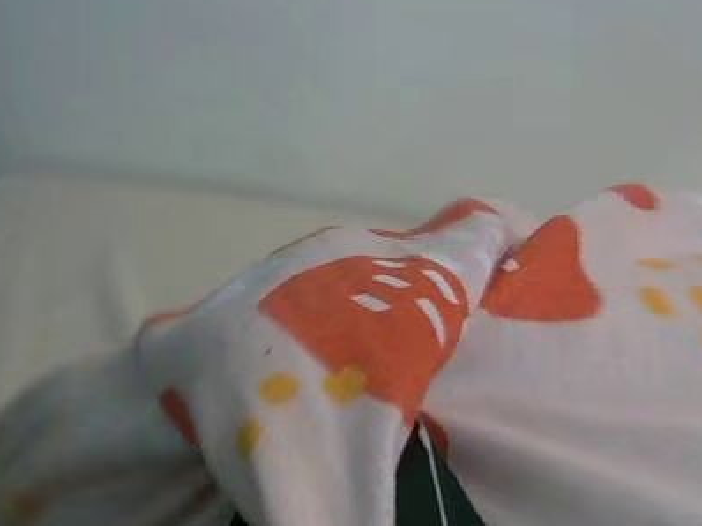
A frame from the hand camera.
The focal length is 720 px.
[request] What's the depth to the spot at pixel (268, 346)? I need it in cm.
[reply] 8.7 centimetres
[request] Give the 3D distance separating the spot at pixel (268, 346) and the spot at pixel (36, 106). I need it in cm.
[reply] 84.2 centimetres
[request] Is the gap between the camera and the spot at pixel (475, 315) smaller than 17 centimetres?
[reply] Yes
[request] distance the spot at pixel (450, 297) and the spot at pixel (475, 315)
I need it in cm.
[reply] 1.6 centimetres
